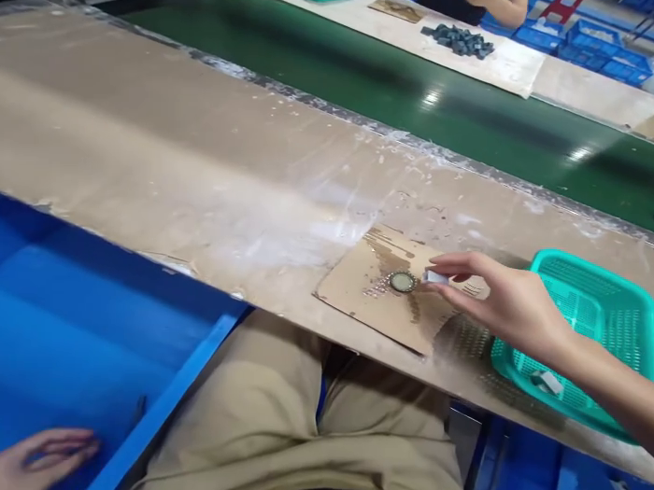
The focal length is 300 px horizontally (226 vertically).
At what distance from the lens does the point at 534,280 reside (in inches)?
9.17

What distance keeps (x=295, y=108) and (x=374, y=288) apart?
0.405 meters

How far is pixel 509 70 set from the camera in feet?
2.246

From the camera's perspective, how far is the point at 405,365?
30.7 cm

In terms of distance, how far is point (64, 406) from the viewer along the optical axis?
46.9 centimetres

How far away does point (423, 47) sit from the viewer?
66.9cm

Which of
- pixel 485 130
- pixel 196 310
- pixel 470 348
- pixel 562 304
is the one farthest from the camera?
pixel 485 130

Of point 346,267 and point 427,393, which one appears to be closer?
point 346,267

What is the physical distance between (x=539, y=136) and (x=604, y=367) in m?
0.593

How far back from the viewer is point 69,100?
1.364 feet

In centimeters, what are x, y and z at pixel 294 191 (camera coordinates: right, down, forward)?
(-4.2, -9.4, 39.0)

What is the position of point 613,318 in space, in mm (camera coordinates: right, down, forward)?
(355, 121, 353)

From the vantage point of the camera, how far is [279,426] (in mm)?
359

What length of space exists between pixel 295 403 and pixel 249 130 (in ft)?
1.594

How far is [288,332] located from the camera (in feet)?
1.325

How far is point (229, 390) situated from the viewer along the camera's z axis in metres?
0.372

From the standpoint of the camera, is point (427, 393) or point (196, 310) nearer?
point (427, 393)

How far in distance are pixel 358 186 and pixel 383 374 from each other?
0.362 meters

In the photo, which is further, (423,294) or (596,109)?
(596,109)

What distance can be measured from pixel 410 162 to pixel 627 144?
0.603m

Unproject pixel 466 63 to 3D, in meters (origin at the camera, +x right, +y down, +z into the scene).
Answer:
(0.343, -0.592, 0.666)

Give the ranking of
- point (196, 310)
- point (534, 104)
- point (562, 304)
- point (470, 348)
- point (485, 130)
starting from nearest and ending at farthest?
point (470, 348) < point (562, 304) < point (196, 310) < point (485, 130) < point (534, 104)

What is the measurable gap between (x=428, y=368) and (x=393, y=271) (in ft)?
0.438
